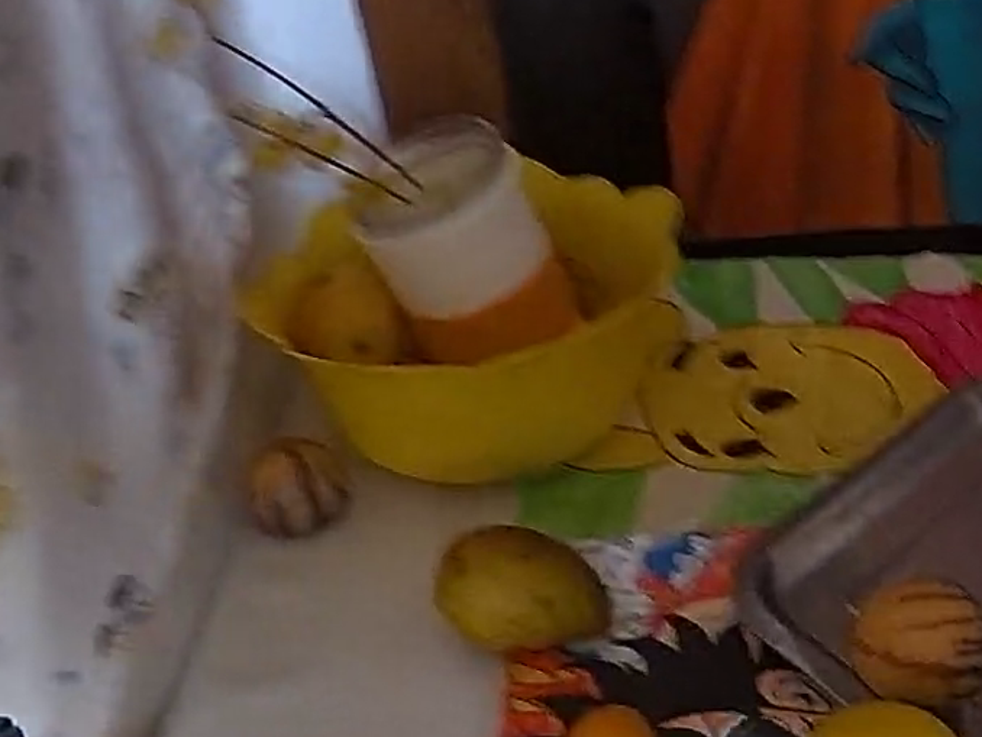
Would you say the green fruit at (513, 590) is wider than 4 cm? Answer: yes
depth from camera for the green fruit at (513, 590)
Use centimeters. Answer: Looks like 41.5 cm.
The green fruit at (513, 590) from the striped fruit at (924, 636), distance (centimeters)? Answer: Best guess: 15.9 cm.
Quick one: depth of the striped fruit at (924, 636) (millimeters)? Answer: The camera is 338 mm from the striped fruit at (924, 636).
